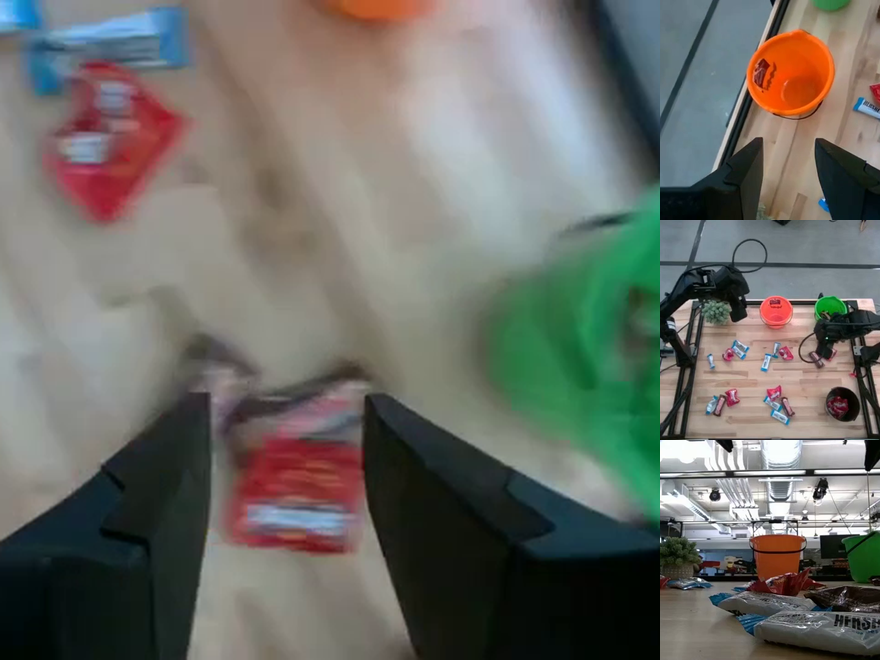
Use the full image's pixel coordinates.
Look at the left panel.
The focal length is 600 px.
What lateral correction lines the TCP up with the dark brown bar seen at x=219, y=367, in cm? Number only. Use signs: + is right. -2.5
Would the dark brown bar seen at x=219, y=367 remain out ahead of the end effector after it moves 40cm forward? no
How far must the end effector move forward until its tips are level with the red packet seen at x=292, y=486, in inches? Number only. 7.8
